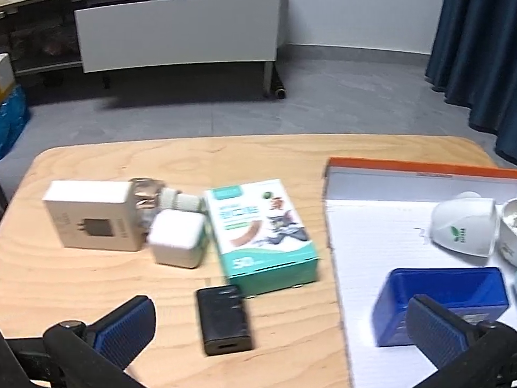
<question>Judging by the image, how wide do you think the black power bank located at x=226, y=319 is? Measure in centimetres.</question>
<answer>3.3</answer>
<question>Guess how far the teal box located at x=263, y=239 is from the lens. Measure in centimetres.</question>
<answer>29.6</answer>
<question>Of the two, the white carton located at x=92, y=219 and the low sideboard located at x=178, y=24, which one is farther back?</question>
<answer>low sideboard</answer>
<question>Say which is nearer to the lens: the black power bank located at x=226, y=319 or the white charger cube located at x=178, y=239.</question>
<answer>black power bank</answer>
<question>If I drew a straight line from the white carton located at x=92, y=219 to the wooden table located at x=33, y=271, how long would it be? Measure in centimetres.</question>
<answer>7.7</answer>
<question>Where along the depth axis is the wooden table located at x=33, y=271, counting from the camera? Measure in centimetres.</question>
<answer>29.3</answer>
